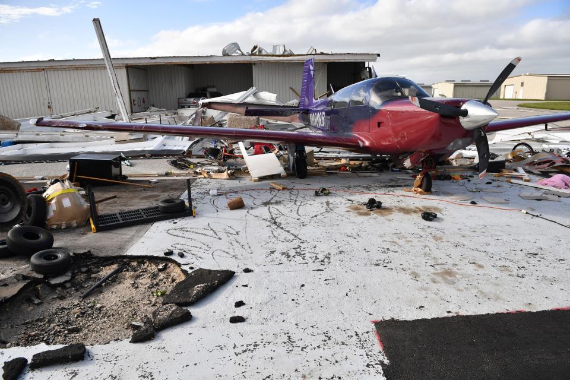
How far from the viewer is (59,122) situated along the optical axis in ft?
22.7

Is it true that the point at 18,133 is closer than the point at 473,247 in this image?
No

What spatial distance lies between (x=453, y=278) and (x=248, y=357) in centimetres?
232

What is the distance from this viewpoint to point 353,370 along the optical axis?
95.0 inches

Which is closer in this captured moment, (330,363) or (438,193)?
(330,363)

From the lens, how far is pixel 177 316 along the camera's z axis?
9.62 feet

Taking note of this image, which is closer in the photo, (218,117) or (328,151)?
(328,151)

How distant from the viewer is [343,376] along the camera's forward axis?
7.77 feet

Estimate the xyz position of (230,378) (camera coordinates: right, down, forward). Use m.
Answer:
(-0.37, 1.27, 2.35)

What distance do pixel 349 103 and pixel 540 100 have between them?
6793 centimetres

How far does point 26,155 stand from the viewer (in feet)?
37.5

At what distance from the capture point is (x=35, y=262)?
3.54 meters

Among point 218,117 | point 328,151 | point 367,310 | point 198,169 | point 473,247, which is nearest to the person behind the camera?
point 367,310

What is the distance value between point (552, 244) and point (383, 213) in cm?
225

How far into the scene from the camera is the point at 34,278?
11.4 feet

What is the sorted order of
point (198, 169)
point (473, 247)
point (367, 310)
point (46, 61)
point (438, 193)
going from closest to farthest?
point (367, 310)
point (473, 247)
point (438, 193)
point (198, 169)
point (46, 61)

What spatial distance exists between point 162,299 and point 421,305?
93.9 inches

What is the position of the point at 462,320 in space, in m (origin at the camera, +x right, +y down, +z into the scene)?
(1.49, 1.10, 2.92)

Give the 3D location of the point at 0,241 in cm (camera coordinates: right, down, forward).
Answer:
(-342, 62, 421)

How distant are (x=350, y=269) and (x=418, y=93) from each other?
5.01 m

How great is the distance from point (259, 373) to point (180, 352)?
631 millimetres

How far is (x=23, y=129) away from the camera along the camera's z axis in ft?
53.1

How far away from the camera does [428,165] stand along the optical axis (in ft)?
23.5
